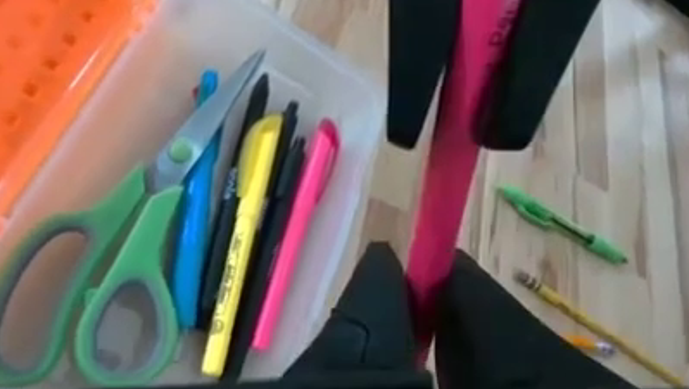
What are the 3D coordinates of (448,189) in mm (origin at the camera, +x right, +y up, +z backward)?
(15, 1, -78)

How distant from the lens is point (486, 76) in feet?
0.227

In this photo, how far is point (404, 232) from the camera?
34.7cm

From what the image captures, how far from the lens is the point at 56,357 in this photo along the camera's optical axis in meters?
0.227

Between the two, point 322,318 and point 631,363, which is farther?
point 631,363

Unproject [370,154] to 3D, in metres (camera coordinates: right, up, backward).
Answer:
(0.017, 0.025, -0.348)

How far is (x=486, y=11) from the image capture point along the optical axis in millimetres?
66

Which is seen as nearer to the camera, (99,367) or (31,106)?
(99,367)

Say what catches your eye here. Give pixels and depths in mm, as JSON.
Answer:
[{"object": "scissors", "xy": [113, 272], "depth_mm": 245}]

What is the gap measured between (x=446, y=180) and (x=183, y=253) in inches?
8.21

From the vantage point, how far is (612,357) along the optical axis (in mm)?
396

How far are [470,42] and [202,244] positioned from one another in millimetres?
222

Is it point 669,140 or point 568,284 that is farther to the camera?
point 669,140

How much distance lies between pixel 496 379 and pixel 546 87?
0.036 meters

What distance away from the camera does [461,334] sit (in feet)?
0.247

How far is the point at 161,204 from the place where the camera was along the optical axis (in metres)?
0.263

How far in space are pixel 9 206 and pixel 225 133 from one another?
104mm

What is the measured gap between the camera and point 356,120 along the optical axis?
13.57 inches
